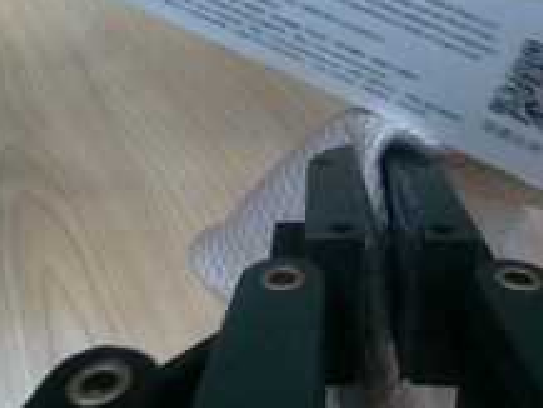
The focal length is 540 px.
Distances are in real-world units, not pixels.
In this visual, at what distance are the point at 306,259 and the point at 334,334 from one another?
0.012 m

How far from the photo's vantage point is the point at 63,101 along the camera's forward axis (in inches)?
9.93

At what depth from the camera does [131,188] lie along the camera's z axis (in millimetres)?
223

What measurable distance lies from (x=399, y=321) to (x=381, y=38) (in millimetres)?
45

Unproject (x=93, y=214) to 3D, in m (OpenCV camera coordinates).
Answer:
(-0.068, 0.004, 0.217)

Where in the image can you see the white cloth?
[261, 231]

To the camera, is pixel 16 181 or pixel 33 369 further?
pixel 16 181

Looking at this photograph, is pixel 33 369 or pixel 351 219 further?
pixel 33 369

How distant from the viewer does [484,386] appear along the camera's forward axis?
0.071 metres

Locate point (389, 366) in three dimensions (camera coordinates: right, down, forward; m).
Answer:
(0.019, 0.026, 0.087)

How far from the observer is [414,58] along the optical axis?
86mm

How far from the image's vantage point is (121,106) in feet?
0.814

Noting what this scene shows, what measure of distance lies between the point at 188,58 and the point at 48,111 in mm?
68

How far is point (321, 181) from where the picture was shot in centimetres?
9.2

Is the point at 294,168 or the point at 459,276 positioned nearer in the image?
the point at 459,276

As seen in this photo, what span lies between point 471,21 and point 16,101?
0.230m

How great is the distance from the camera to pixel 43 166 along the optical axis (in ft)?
0.760

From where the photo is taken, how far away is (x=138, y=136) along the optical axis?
0.781 feet
